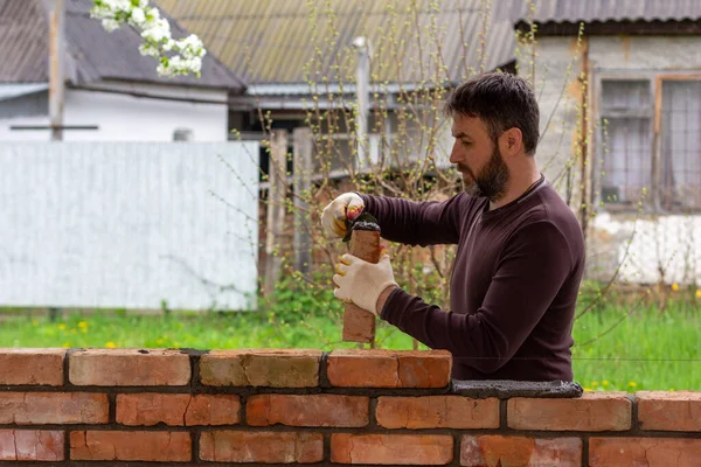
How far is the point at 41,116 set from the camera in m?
12.2

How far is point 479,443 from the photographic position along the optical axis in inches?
95.0

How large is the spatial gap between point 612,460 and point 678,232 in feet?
19.6

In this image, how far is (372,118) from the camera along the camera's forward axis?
12.1 meters

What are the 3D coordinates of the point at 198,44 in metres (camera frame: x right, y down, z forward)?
(-0.86, -1.07, 6.10)

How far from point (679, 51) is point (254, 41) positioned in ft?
20.0

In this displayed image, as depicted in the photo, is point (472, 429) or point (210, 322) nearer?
point (472, 429)

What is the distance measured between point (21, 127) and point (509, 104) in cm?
796

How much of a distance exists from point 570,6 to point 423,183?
13.2ft

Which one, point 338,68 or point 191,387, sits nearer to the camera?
point 191,387

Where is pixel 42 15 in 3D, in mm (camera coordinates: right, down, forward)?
(-3732, -2641, 13070)

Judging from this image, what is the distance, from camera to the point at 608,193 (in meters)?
8.86

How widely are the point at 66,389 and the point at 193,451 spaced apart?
0.33m

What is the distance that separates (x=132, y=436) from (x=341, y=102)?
285 centimetres

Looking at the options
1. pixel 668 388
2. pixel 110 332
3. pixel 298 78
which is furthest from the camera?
pixel 298 78

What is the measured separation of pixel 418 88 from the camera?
4.91m

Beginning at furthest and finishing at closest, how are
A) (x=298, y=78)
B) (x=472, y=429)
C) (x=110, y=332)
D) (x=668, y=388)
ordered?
(x=298, y=78) > (x=110, y=332) > (x=668, y=388) > (x=472, y=429)

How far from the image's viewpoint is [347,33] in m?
12.8

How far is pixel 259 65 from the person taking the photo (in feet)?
43.1

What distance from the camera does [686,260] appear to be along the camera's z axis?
7.32 metres

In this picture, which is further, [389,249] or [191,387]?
[389,249]

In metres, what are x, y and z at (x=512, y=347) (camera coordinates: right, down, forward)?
(0.35, 0.24, 2.31)

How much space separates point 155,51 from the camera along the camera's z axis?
6043mm
